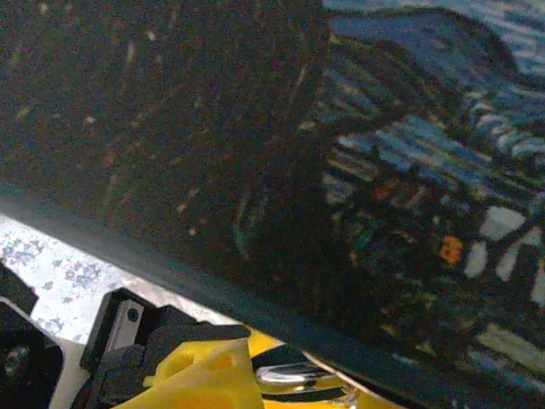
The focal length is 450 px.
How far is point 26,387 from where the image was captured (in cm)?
14.8

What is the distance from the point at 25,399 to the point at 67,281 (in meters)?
0.550

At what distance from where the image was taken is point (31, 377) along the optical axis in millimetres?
151

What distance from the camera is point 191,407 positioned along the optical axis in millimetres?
74

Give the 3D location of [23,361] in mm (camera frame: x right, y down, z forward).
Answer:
(-81, 51, 151)

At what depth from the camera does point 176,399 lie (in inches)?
2.88

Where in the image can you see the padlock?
[294, 377]

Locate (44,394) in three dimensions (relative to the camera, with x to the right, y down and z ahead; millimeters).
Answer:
(-74, 62, 151)

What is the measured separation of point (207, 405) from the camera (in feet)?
0.241

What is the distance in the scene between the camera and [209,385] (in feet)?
0.245

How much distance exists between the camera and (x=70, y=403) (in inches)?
7.29

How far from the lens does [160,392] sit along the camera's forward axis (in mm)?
73
